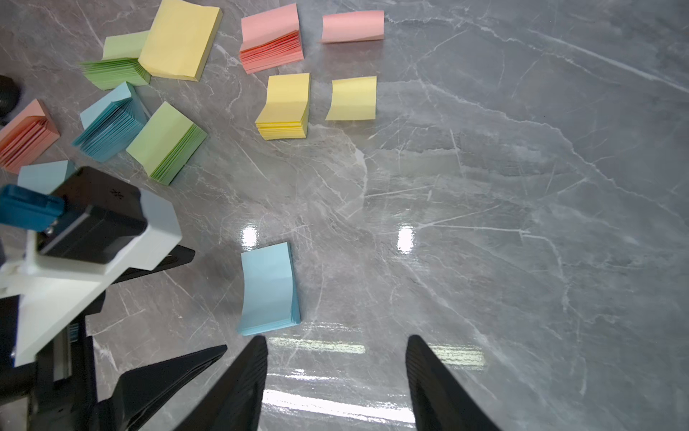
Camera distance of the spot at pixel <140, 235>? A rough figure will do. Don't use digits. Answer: five inches
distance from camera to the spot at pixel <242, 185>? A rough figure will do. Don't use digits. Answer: eleven inches
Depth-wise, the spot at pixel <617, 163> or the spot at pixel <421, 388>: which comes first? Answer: the spot at pixel <421, 388>
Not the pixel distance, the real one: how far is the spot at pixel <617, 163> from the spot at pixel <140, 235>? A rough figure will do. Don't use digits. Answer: fifteen inches
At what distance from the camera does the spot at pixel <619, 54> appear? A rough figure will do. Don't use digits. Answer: ten inches
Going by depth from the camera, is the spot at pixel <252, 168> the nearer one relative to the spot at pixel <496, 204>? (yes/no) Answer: no
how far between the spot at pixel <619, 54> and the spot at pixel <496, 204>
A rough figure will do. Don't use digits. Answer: eight inches
